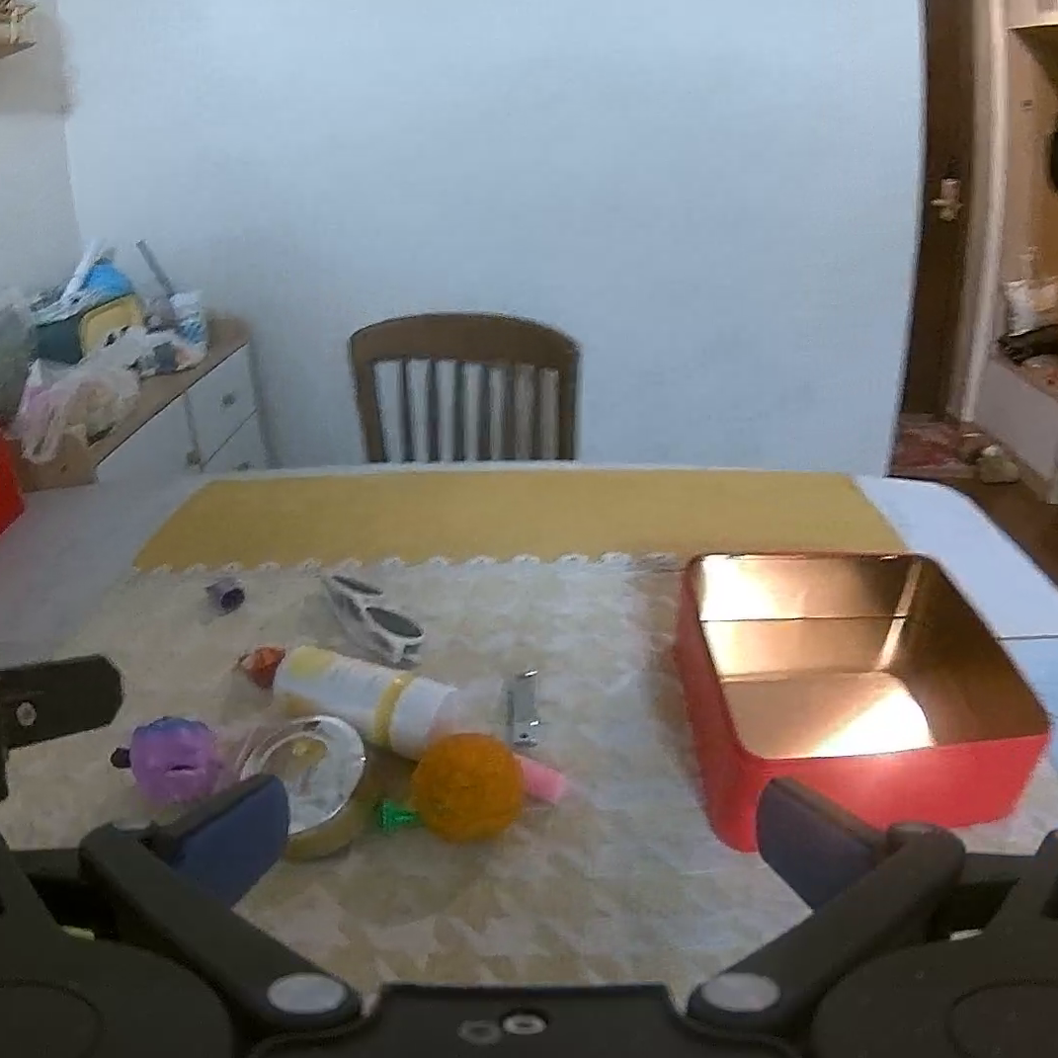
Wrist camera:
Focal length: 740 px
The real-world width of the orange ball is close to 53 millimetres.
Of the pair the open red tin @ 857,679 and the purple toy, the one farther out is the open red tin.
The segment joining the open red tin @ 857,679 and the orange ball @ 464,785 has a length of 281 millimetres.
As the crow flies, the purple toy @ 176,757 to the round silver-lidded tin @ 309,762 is 73 millimetres.
